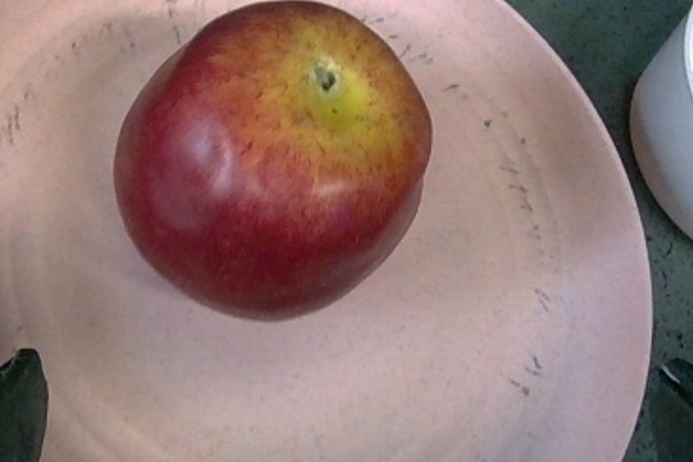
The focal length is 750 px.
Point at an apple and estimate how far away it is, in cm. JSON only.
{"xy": [272, 148], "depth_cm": 16.6}
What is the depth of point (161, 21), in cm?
24.9
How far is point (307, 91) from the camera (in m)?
0.171
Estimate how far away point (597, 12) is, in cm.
31.5
